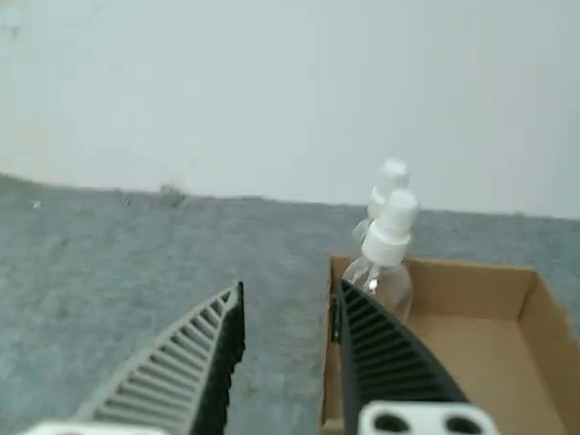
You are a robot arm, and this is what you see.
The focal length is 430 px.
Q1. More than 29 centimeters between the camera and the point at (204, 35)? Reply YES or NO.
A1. YES

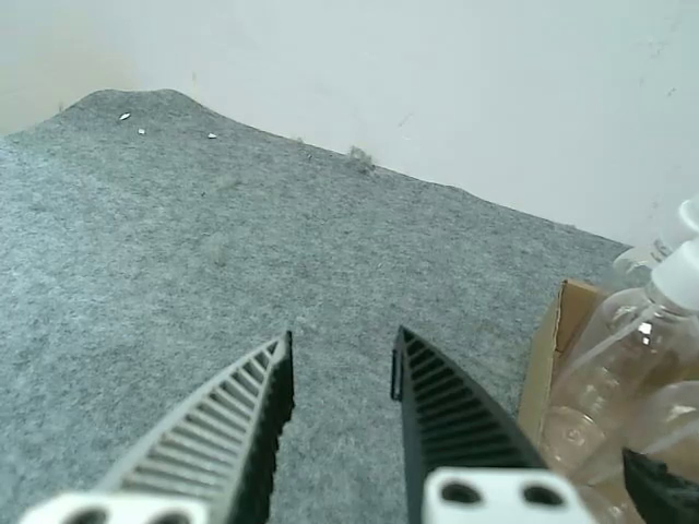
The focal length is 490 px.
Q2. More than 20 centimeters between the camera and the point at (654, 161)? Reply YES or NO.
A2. YES

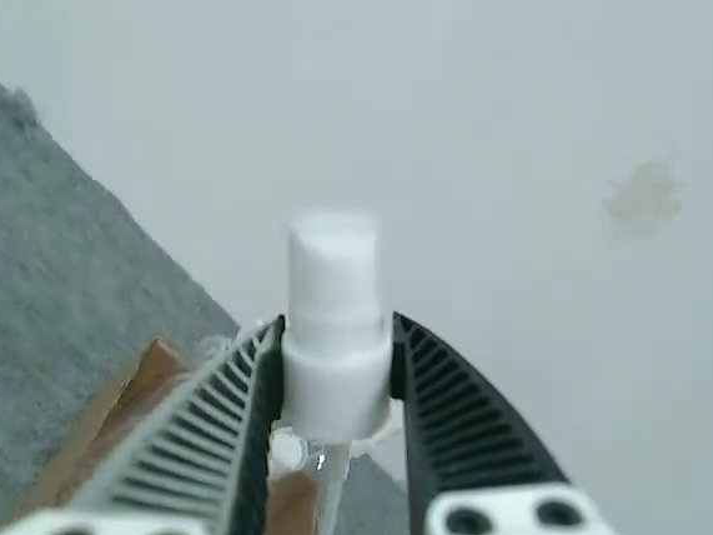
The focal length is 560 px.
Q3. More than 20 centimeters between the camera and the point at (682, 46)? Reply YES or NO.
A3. YES

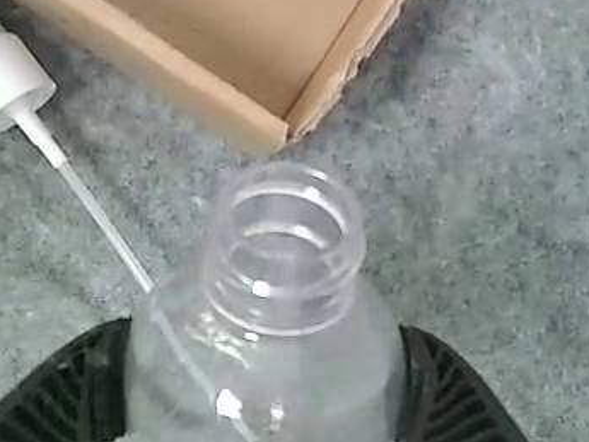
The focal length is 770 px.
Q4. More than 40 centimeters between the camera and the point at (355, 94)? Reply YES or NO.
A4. NO

